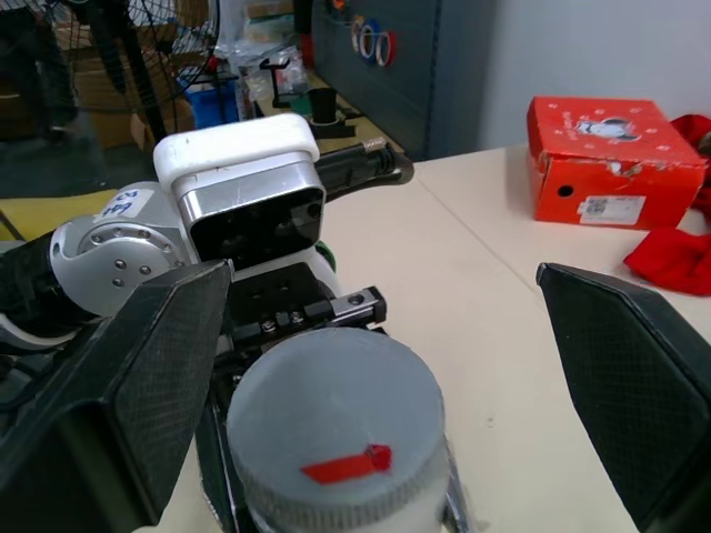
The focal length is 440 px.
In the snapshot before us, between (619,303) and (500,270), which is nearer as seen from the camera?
(619,303)

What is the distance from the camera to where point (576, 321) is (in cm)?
8.7

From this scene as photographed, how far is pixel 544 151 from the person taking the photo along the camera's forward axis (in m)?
0.500

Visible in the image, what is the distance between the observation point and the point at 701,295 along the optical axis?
40.7cm

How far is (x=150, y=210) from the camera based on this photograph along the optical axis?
227 mm

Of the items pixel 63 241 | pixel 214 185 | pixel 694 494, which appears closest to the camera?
pixel 694 494

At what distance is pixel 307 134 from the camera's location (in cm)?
14.1

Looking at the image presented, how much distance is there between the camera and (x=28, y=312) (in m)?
0.232

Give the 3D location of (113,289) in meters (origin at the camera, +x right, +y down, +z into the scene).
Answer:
(-0.121, 0.014, 0.226)

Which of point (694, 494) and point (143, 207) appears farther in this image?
point (143, 207)

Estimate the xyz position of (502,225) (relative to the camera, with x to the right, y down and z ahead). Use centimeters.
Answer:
(18.2, -4.3, 51.1)

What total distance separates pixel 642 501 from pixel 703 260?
1.611ft

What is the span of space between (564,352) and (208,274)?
7.6 centimetres

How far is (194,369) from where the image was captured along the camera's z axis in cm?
8.0

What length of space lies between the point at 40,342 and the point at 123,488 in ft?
0.782

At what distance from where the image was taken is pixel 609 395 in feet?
0.243
